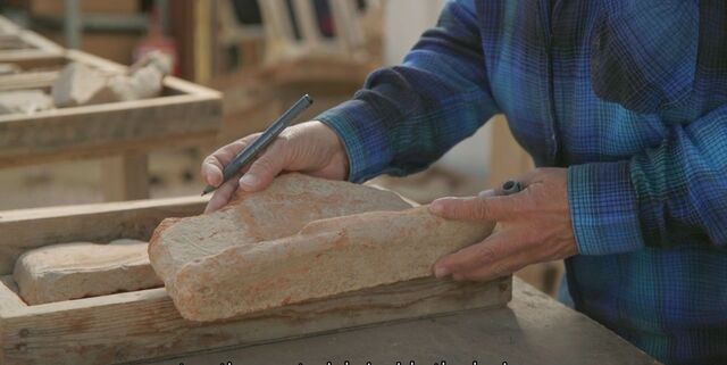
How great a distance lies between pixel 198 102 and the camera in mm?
2840

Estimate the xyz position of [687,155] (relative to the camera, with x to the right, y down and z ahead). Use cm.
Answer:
(55, -5, 181)

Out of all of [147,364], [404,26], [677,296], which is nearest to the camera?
[147,364]

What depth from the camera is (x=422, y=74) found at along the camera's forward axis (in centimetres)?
227

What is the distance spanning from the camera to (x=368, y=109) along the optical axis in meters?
2.18

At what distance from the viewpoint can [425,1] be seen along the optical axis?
17.4 ft

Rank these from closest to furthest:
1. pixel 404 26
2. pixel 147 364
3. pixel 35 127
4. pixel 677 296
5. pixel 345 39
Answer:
pixel 147 364 < pixel 677 296 < pixel 35 127 < pixel 404 26 < pixel 345 39

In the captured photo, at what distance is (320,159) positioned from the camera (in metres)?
2.09

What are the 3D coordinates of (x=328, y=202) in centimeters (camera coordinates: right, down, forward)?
(-6, 4, 194)

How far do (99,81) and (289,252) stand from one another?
1.46 m

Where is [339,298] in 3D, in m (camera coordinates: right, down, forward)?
(-0.04, 0.20, 1.87)

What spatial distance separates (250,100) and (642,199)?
444 cm

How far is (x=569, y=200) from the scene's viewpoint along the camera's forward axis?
6.11 ft

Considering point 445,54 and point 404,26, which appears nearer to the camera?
point 445,54

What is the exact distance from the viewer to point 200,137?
113 inches

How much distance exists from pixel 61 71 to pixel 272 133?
4.62 ft

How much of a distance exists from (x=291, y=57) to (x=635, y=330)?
4.37 metres

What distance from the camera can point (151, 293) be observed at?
1747 millimetres

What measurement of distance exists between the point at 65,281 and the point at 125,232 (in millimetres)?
292

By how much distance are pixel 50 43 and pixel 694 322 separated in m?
2.73

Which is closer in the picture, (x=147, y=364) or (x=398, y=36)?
(x=147, y=364)

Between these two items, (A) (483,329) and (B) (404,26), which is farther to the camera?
(B) (404,26)

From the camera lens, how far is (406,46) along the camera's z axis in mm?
5559
